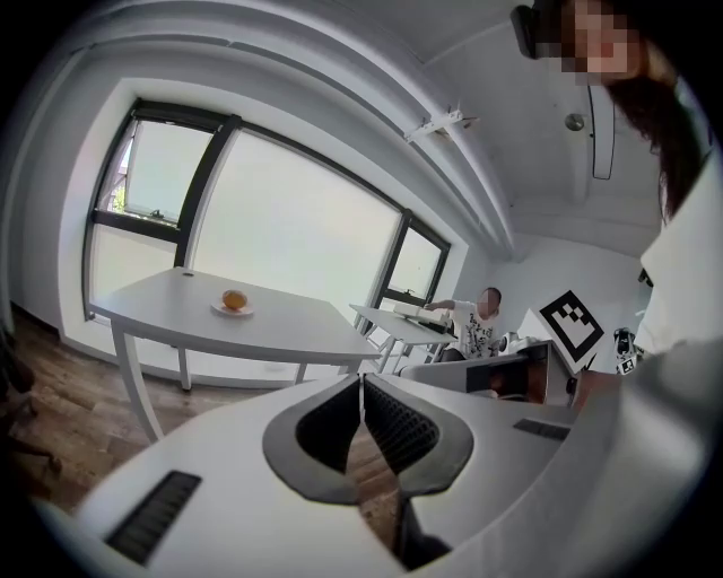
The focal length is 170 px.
The food near (234, 299) or point (493, 238): which one is nearer the camera? Answer: The food near (234, 299).
From the camera's point of view, which is nearer: point (288, 382) or point (333, 212)? Answer: Point (288, 382).
Depth to point (266, 198), please. Answer: 102.4 cm.
How much distance separates the camera from point (237, 386)? Answer: 91.9 cm.
Camera-to-point (296, 250) range? Answer: 123.7 cm.
